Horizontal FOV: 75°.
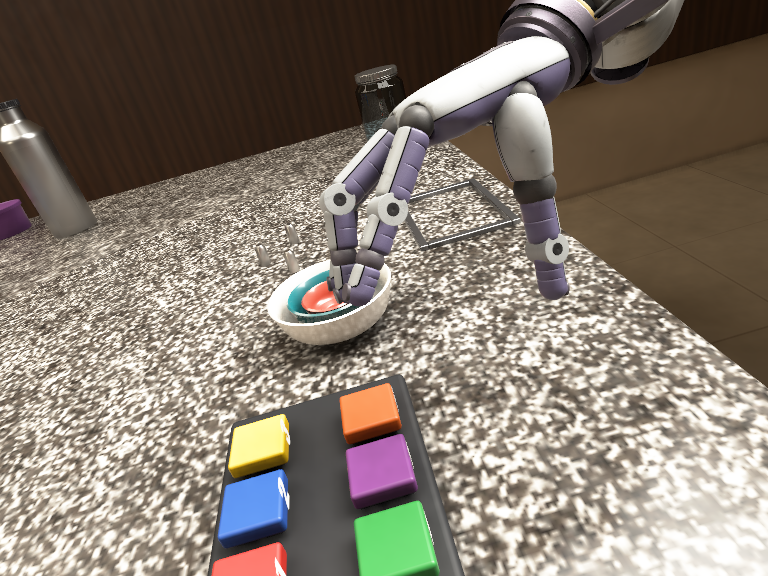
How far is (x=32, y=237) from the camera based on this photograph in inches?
48.93

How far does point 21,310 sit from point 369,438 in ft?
2.46

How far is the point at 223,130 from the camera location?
7.593 ft

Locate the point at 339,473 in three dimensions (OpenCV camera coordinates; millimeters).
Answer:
(-32, 135, 364)

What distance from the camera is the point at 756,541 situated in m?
0.27

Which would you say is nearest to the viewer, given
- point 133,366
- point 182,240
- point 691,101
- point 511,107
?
point 511,107

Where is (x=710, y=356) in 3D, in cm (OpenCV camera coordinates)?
(25.6, 5.4, 39.1)

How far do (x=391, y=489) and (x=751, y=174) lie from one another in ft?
9.84

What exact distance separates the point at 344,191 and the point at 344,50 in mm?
2214

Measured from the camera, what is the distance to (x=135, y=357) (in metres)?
0.60

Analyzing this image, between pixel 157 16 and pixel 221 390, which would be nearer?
pixel 221 390

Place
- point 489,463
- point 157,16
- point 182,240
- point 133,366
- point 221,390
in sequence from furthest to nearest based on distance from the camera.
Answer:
point 157,16 → point 182,240 → point 133,366 → point 221,390 → point 489,463

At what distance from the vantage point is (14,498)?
17.37 inches

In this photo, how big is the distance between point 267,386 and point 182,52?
2.13 meters

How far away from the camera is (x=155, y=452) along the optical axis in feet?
1.47

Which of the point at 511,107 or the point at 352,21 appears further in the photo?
the point at 352,21

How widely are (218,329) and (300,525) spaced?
13.24 inches

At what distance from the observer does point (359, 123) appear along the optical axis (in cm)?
239.4

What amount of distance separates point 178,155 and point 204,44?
505 millimetres

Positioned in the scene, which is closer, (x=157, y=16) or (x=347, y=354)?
(x=347, y=354)

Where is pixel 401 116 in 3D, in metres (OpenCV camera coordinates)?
(0.009, -0.091, 0.265)

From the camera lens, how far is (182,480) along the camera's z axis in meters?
0.41

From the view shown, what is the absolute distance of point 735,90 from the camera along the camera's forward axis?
2672mm
